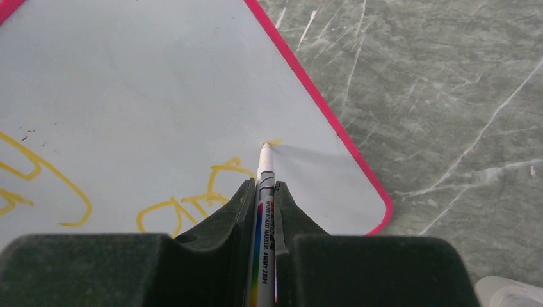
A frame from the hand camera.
* **the spot at (313, 49) depth value:** 32.6cm
* **far object the spot at (126, 22) vs the spot at (440, 15):** the spot at (440, 15)
* **depth order the spot at (170, 263) vs the white marker pen at (264, 185) - farther:** the white marker pen at (264, 185)
* **3D dist the white marker pen at (264, 185) to the spot at (304, 204):** 9.1cm
* **the spot at (406, 26) vs the spot at (492, 283) farther:** the spot at (406, 26)
* **depth reading for the spot at (304, 204):** 21.6cm
